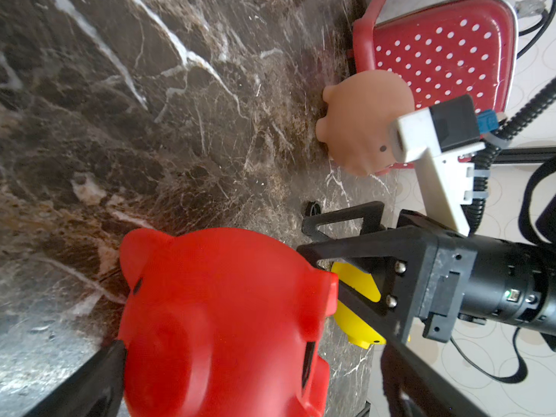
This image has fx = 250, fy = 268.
(1) Find the distance between the pale pink piggy bank located at [361, 120] and the camera. No need to be exact.
Solution: Estimated at 30 cm.
(2) How far apart are the point at [527, 264] and the pale pink piggy bank located at [361, 120] in real space, point to point? No need to be exact.
Solution: Roughly 18 cm in a straight line.
(3) is the point at [465, 353] more distant from the lens than the point at [209, 402]
Solution: yes
(4) Can you estimate how far the point at [209, 69] is from the point at [209, 402]? No need to be exact.
Solution: The distance is about 19 cm.
(5) Who's farther from the camera here, the point at [46, 218] or the point at [527, 264]?
Solution: The point at [527, 264] is further away.
(6) So is the point at [70, 187] further from the camera than 20 cm, would you say?
Solution: no
